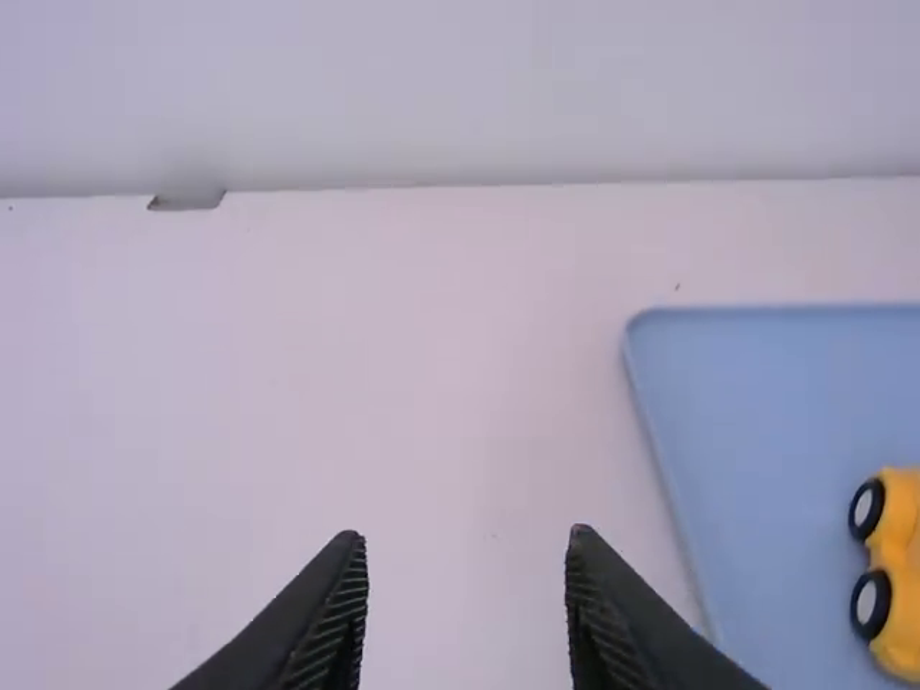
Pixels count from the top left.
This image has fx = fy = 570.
For the fingertips to be even with the yellow car, the arm must advance 0.127 m.
The lateral correction needed for the yellow car is to the right.
